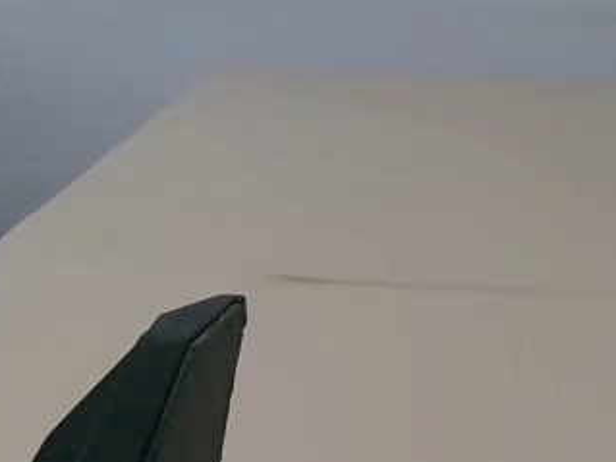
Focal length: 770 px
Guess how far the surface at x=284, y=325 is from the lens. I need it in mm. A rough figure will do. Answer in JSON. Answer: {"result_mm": 404}
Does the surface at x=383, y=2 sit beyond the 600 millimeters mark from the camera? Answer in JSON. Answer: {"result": true}
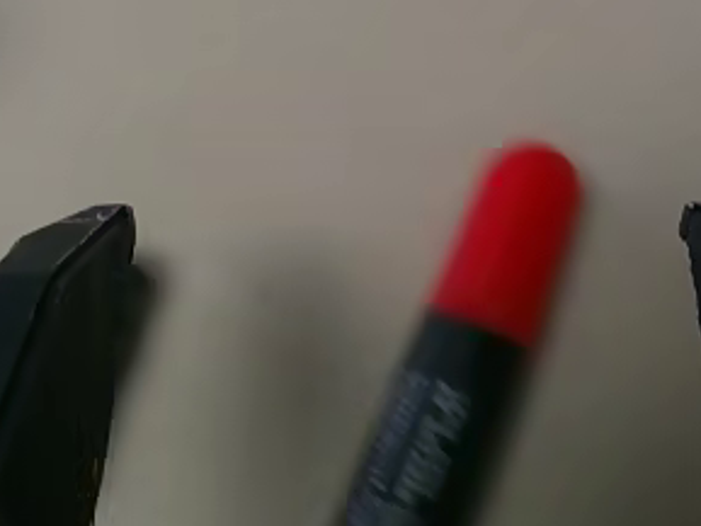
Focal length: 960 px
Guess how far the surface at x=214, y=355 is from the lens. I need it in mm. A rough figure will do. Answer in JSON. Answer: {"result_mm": 168}
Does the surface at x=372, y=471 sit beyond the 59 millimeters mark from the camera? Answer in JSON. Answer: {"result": true}
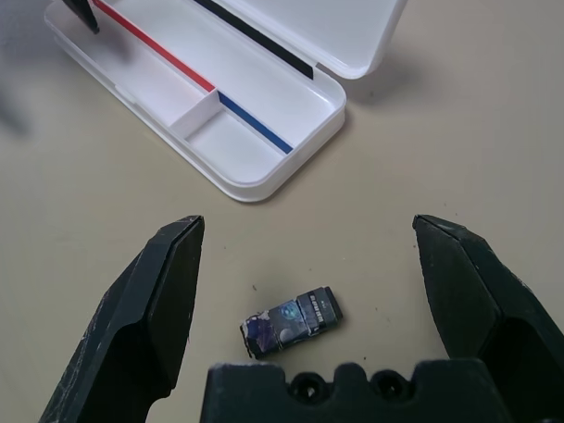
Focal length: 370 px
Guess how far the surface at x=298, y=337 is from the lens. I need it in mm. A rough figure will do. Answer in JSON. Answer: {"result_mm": 149}
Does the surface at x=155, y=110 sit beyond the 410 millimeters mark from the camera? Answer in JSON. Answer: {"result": false}
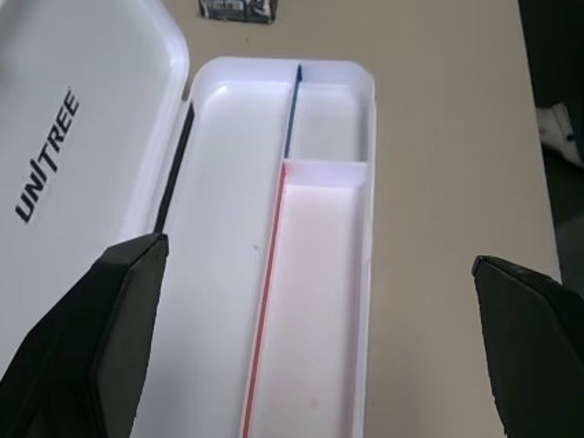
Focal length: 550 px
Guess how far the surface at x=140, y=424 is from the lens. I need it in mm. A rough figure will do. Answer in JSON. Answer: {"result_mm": 183}
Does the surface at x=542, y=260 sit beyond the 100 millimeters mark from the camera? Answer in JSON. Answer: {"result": true}
